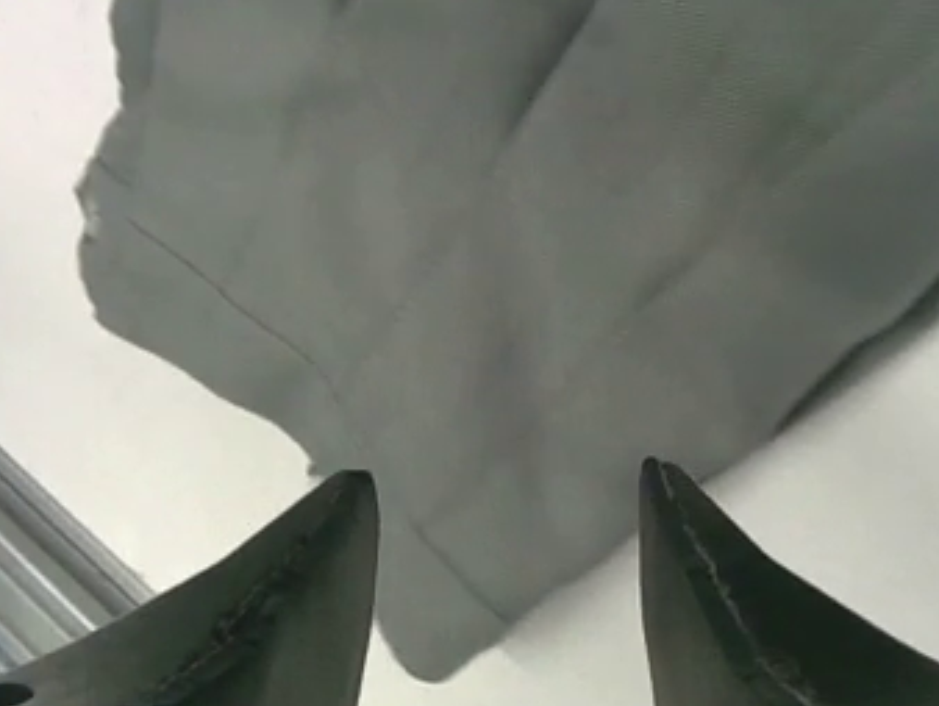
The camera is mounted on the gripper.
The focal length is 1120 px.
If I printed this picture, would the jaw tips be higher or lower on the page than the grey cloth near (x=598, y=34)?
lower
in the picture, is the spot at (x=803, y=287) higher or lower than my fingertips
higher
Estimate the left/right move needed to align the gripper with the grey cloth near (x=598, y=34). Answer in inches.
right: 0.7 in
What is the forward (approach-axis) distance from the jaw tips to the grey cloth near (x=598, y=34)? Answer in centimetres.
11.2 cm
